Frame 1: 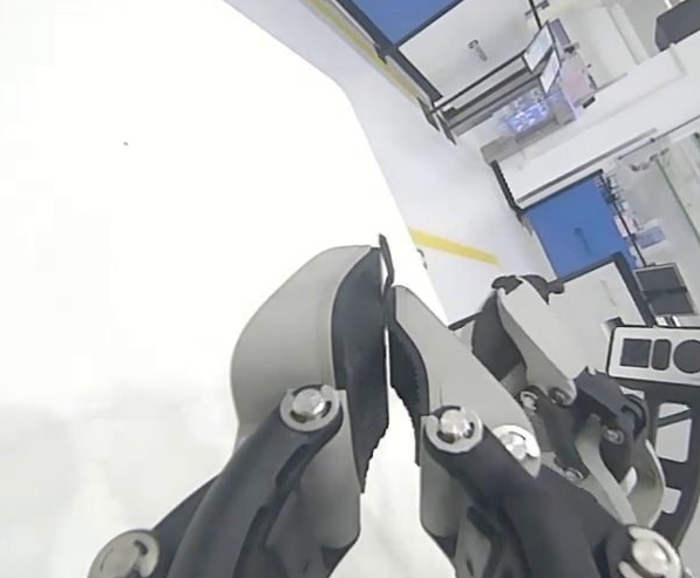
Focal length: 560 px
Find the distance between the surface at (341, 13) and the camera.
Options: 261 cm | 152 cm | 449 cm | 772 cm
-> 261 cm
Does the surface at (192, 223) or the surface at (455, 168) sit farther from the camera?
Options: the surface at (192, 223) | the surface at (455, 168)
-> the surface at (455, 168)
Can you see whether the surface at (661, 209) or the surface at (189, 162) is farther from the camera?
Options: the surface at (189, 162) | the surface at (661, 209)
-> the surface at (661, 209)
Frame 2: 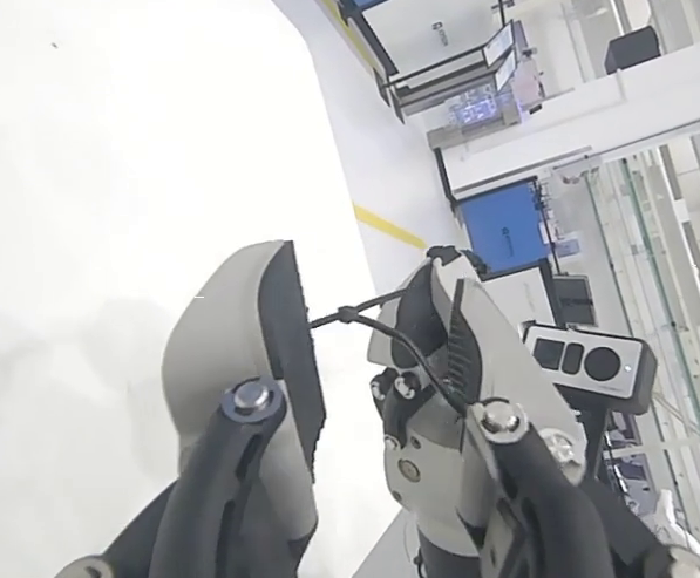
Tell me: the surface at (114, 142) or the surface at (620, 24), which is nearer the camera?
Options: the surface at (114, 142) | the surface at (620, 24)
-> the surface at (114, 142)
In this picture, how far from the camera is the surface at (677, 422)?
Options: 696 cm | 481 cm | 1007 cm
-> 481 cm
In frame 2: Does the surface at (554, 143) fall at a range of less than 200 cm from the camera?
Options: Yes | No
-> No
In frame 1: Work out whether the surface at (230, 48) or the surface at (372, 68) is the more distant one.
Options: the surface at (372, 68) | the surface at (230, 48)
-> the surface at (372, 68)
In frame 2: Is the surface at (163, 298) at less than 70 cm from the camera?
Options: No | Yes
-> Yes
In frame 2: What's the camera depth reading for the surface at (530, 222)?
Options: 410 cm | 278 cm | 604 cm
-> 410 cm
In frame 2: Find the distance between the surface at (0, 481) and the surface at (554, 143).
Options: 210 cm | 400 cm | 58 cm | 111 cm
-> 400 cm
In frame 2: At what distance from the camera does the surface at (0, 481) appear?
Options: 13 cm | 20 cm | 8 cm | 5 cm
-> 20 cm
